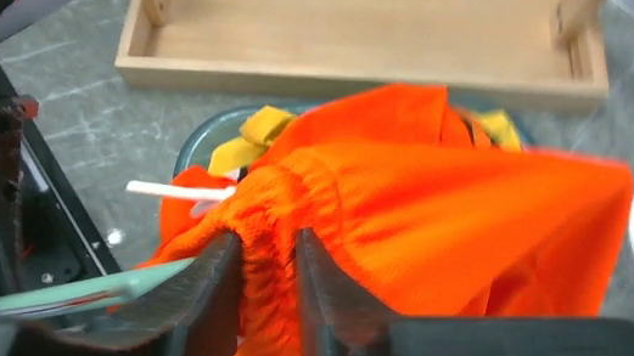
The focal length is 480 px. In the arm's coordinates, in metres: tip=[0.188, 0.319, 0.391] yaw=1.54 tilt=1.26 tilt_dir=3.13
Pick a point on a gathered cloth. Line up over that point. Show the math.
Gathered cloth: pixel (269, 254)
Going straight down, the gripper lands at: (268, 236)
Offset right in the picture ≈ 0.000 m
Offset up in the picture ≈ -0.006 m
Picture right, in the arm's axes = (cos(yaw), sin(yaw)) = (cos(1.54), sin(1.54)) = (0.031, 1.000)
Picture up, in the arm's axes = (-sin(yaw), cos(yaw)) = (-1.000, 0.031)
Move = offset right × picture right + offset up × picture up = 0.000 × (0.031, 1.000) + (-0.006) × (-1.000, 0.031) = (0.006, 0.000) m
Goal = tip + move = (0.188, 0.319) + (0.006, 0.000) = (0.194, 0.319) m
Length of the move = √(0.006² + 0.000²) = 0.006 m
Lined up to begin with (within 0.02 m)? 0.006 < 0.02, so yes
